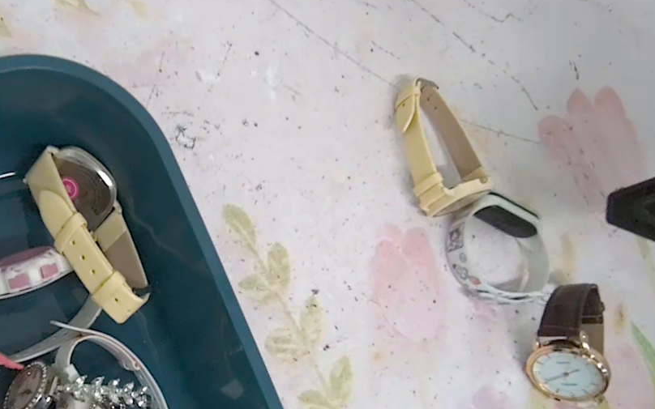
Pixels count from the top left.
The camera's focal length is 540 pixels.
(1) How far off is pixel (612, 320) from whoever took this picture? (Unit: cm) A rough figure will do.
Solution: ~44 cm.
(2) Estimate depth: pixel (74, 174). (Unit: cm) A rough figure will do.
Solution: ~22 cm.
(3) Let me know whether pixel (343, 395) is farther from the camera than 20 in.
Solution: No.
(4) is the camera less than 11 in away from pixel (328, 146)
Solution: No.
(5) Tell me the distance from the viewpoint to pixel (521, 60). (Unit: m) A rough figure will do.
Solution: ~0.46 m.
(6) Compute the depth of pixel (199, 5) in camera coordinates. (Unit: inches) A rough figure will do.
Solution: ~12 in.
